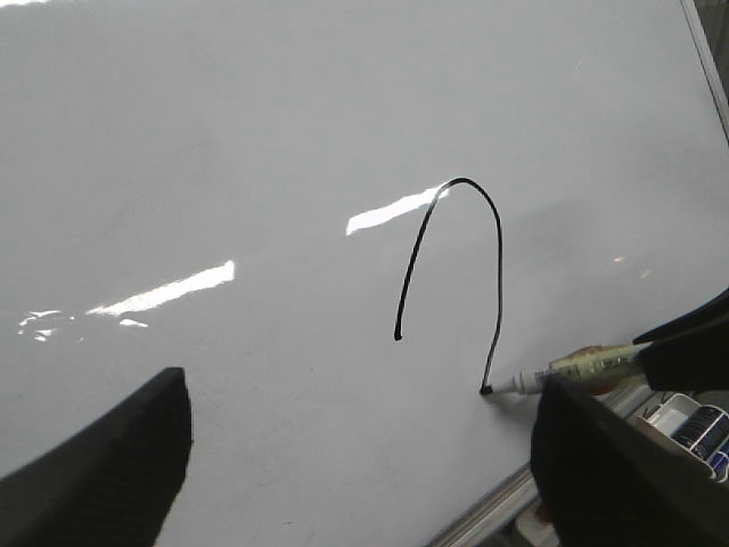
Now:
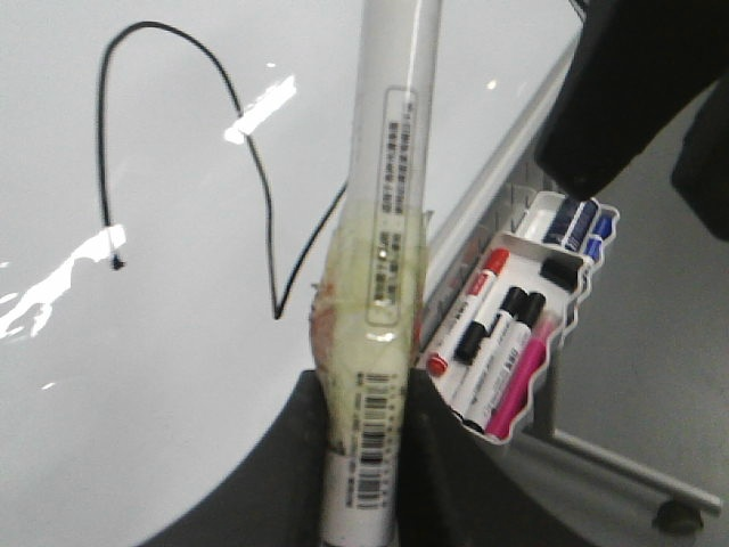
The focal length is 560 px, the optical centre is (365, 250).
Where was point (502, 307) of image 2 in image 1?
hidden
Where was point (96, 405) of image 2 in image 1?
[358, 433]
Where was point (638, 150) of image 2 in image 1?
moved
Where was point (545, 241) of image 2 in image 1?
[673, 437]
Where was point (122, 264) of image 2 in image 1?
[400, 338]
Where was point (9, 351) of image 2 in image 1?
[326, 373]
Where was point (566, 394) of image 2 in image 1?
out of view
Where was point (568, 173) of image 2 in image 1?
moved
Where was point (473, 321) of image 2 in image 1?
hidden
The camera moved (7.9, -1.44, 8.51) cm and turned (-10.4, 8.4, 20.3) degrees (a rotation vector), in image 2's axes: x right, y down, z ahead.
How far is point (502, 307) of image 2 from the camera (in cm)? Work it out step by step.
Match in image 1: hidden, so can't triangulate
Depth by eye ≈ 48.6 cm
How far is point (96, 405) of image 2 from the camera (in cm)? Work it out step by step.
Match in image 1: (358, 433)
Lens distortion: small
Without the rotation = (358, 433) rotated by (10.4, -8.4, -20.3) degrees = (323, 334)
Parallax in x = 323 - 96 = 227 px
Pixels from centre = 323 - 365 = -42 px
Depth = (focal length · move right - pixels from centre · move ahead) / parallax = (560 · 7.9 - (-42) · 8.51) / 227 = (4424 - (-357.42)) / 227 = 4781.42 / 227 = 21.1 cm
